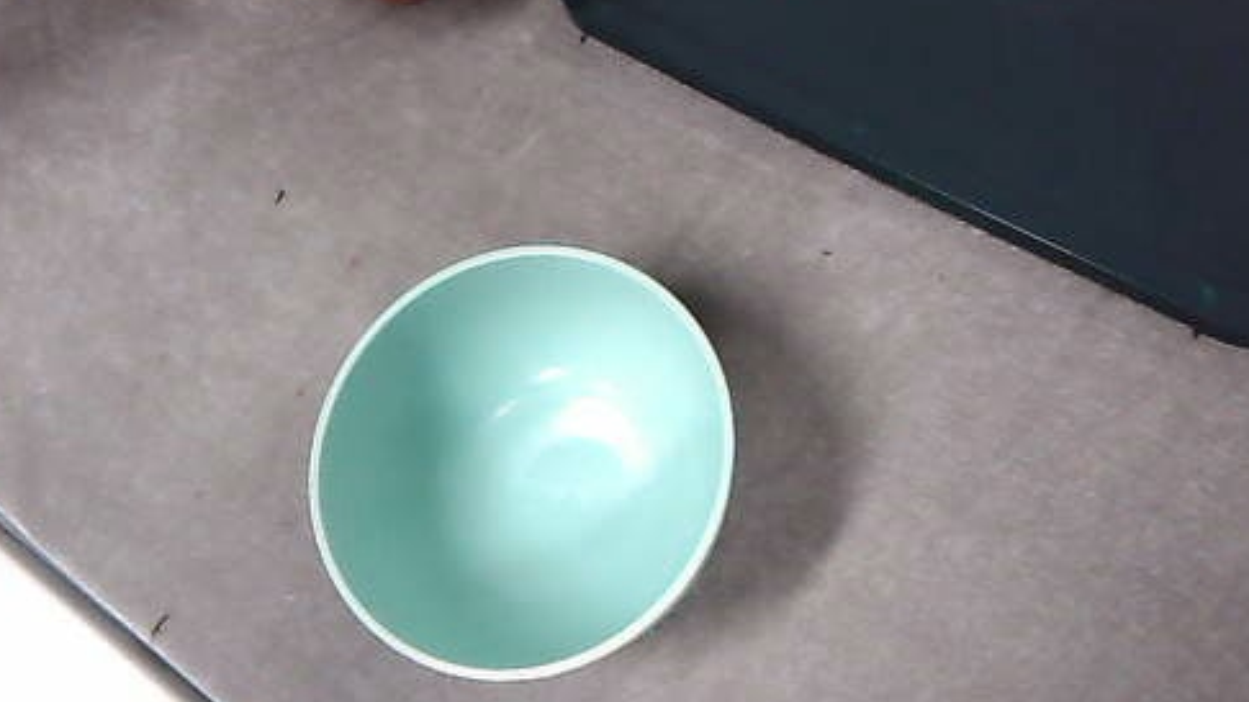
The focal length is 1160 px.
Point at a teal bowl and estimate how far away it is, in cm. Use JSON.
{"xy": [522, 461], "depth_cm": 36.7}
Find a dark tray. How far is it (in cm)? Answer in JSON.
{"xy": [1003, 65], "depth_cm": 34.7}
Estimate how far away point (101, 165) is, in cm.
45.3
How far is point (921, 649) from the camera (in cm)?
31.9
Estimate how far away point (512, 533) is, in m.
0.361
